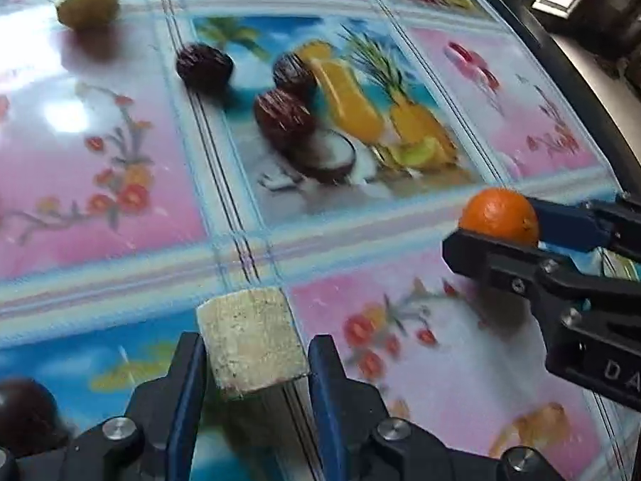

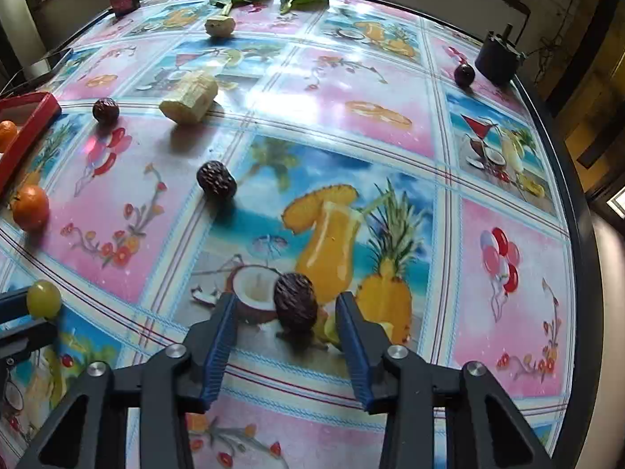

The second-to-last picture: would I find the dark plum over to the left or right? left
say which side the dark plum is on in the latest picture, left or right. right
